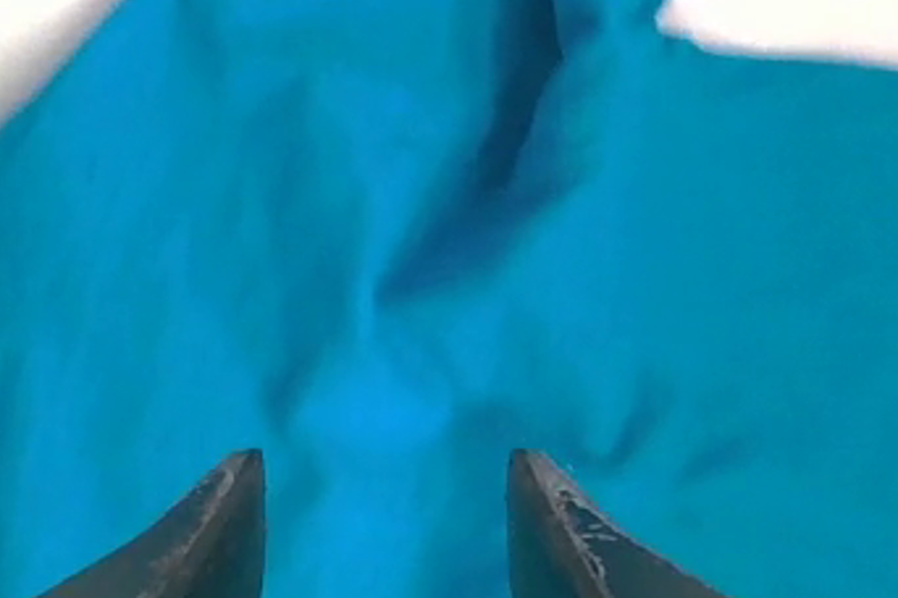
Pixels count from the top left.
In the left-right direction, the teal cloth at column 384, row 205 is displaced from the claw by 0.1 cm right.
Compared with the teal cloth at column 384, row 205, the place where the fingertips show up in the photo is lower.
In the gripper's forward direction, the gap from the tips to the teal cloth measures 14.4 cm.
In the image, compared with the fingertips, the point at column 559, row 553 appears lower.
